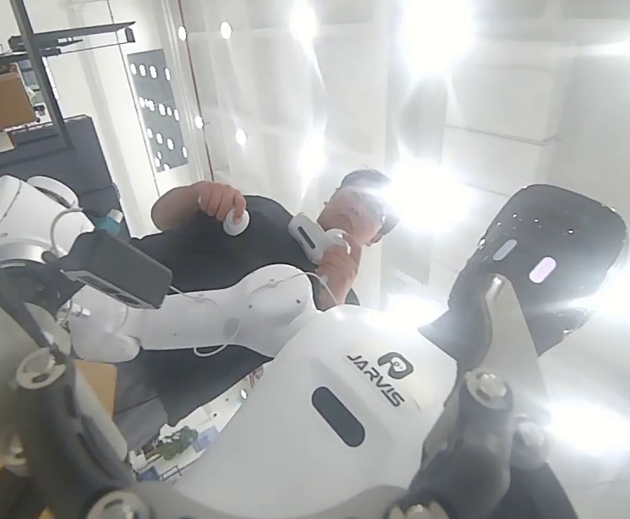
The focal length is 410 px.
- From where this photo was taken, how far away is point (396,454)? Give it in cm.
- 36.3cm
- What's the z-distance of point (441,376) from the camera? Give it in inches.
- 16.7in
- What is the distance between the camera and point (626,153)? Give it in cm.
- 387.7cm
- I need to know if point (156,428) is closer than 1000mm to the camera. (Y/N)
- Y
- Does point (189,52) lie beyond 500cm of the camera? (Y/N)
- Y
